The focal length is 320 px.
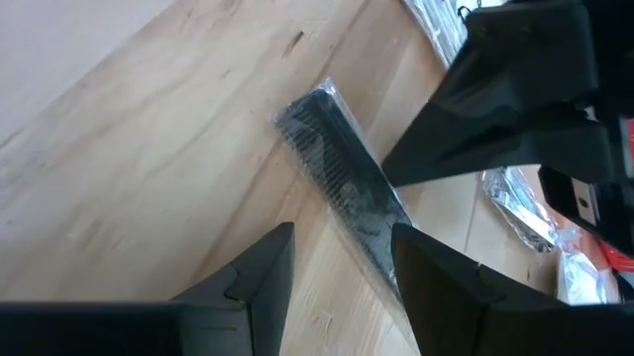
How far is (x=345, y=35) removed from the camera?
14.5 centimetres

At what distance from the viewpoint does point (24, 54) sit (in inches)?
2.97

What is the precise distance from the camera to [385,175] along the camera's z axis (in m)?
0.14

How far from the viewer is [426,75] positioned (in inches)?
7.10

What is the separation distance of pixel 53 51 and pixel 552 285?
0.30 m

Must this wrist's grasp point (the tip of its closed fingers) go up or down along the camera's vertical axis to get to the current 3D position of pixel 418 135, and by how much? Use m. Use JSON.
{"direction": "up", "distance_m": 0.037}

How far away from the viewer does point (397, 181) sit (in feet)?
0.44

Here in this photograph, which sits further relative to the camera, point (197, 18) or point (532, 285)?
point (532, 285)

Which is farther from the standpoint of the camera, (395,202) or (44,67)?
(395,202)

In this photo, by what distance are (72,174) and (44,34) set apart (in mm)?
36

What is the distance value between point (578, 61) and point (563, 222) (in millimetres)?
220

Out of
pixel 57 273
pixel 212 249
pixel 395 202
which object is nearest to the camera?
pixel 57 273

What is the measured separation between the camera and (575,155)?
0.389ft

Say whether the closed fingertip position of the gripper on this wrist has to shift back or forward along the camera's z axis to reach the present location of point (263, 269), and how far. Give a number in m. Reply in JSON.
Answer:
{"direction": "back", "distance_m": 0.039}

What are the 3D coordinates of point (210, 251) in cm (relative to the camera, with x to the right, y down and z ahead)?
(-3.2, 2.1, 9.3)

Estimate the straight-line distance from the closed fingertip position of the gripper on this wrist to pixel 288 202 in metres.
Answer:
0.02

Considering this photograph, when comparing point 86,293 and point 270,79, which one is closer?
point 86,293

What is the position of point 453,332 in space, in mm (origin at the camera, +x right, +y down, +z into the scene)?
(29, 32, 68)

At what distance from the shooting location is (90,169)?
0.08 m

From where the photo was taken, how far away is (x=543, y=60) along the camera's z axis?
103 millimetres

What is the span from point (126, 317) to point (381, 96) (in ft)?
0.46

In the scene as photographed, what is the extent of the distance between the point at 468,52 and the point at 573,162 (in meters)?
0.06

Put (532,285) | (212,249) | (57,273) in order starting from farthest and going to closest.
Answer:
(532,285), (212,249), (57,273)

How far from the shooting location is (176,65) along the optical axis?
0.10 meters

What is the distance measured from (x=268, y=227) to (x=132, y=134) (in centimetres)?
4.8

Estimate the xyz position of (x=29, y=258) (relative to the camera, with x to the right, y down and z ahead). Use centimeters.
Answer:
(-6.4, 1.7, 7.0)

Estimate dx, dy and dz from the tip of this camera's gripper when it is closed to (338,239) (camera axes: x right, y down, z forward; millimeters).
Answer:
(-3, 3, 13)
